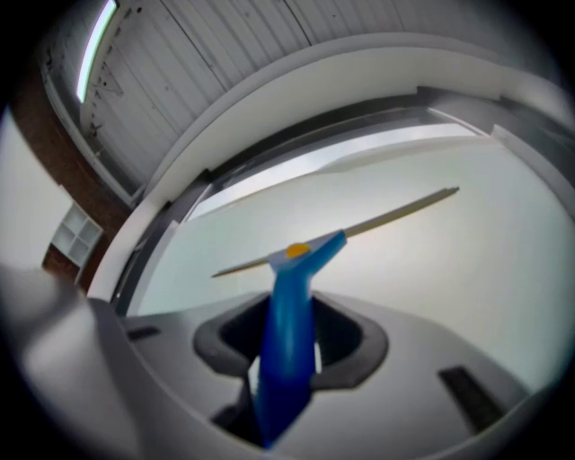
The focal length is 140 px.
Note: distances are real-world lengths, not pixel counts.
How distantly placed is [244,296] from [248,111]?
0.967 m

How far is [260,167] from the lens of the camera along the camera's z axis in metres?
0.824

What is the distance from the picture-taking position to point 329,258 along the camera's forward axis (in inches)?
4.48

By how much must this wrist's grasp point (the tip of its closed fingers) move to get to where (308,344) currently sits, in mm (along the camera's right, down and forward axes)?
(19, 23, -37)

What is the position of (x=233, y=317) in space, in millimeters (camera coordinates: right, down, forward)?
(-30, 48, 60)

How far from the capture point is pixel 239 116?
690 millimetres

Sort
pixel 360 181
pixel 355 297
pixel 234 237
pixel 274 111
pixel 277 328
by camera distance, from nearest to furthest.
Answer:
1. pixel 277 328
2. pixel 355 297
3. pixel 360 181
4. pixel 234 237
5. pixel 274 111

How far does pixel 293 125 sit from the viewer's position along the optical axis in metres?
0.724

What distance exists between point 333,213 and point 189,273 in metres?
0.438

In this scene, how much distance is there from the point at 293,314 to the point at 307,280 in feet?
0.086

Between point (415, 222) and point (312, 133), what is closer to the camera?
point (415, 222)

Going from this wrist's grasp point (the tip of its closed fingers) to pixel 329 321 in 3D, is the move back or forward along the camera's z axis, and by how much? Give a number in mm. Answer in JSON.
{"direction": "back", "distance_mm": 34}

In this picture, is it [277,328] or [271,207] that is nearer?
[277,328]

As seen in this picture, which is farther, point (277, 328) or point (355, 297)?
point (355, 297)

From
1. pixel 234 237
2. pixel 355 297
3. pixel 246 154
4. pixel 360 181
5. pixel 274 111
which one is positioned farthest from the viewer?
pixel 246 154

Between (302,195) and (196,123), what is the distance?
1188 mm

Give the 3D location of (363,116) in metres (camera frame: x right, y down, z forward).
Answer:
(0.400, -0.603, 0.564)

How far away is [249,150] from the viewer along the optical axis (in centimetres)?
86.7

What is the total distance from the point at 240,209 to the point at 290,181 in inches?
7.36

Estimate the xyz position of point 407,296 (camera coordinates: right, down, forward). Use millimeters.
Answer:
(136, 82, 117)

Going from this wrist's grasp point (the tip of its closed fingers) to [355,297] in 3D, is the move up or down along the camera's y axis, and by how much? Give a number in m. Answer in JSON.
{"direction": "down", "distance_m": 0.036}

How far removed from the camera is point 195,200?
88.5 centimetres

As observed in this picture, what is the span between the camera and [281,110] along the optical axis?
2.154 ft

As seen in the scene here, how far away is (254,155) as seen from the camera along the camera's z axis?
33.45 inches

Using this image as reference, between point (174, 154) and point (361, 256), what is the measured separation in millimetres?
1678

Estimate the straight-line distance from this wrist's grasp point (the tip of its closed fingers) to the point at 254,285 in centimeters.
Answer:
14.0

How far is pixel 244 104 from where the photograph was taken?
0.633m
